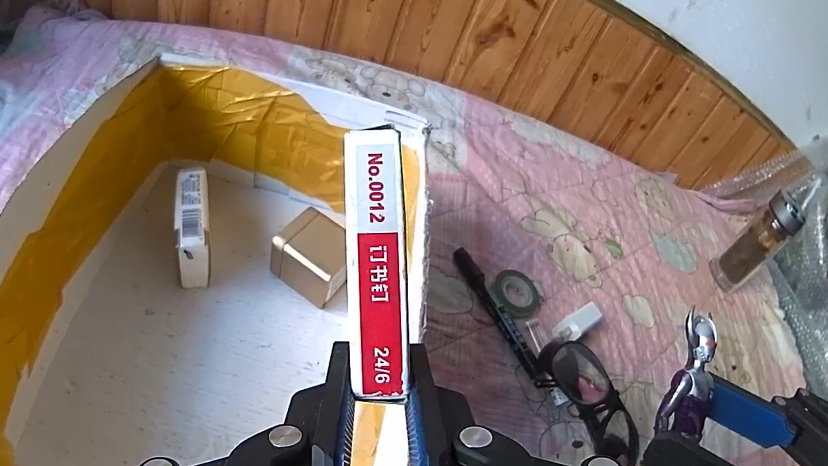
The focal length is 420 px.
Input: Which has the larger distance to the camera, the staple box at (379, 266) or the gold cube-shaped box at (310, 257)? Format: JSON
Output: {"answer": "gold cube-shaped box"}
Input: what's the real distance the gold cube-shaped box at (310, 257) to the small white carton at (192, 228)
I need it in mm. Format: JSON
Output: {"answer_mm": 84}
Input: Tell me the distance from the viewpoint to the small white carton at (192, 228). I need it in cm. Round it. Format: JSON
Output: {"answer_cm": 26}
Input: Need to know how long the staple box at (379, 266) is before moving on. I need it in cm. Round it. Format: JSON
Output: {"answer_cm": 7}
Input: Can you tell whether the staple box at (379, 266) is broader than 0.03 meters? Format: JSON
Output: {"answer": false}
